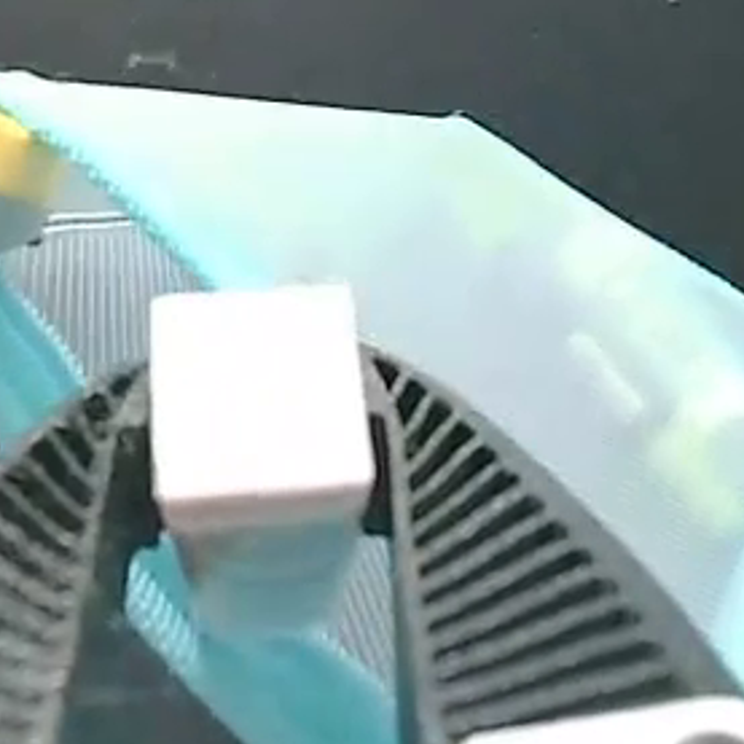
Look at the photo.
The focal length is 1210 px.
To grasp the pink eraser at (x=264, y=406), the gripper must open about 0.020 m.
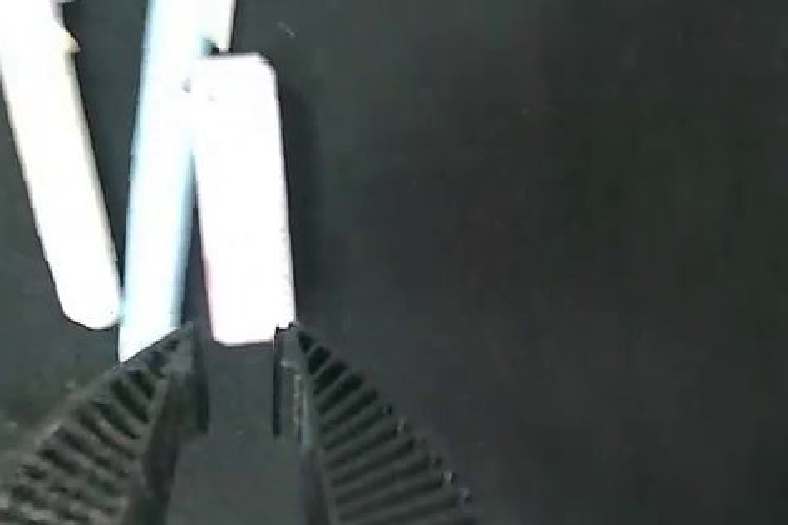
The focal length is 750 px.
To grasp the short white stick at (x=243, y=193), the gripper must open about 0.018 m.
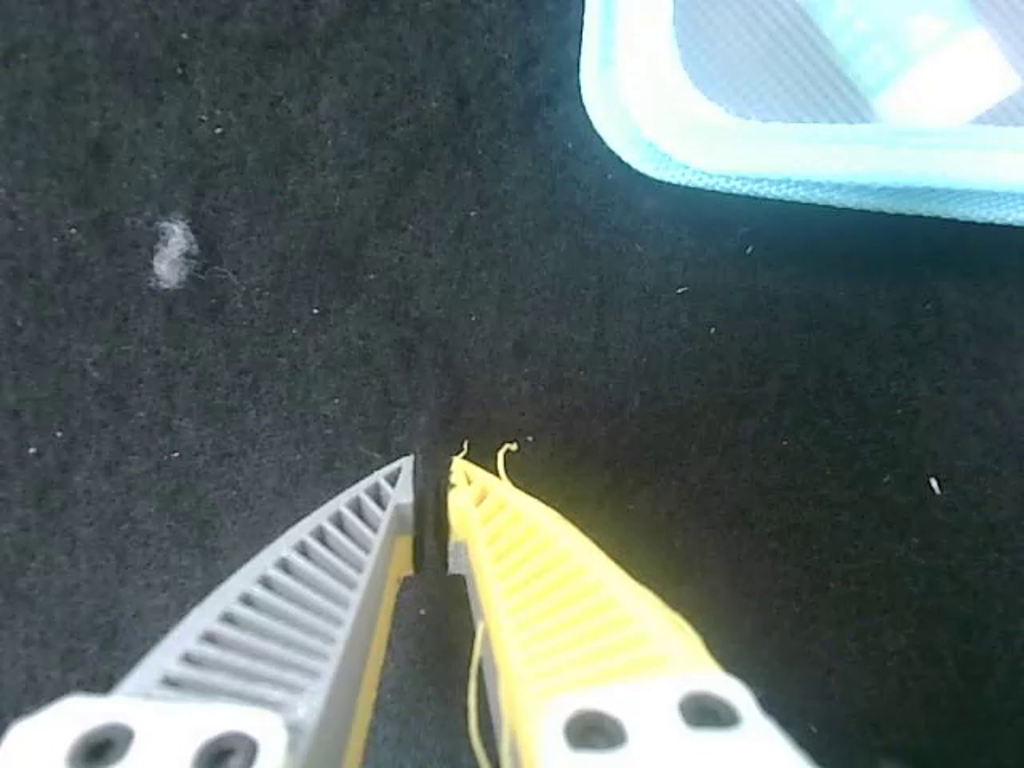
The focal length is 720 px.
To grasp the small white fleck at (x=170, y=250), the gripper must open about 0.012 m.
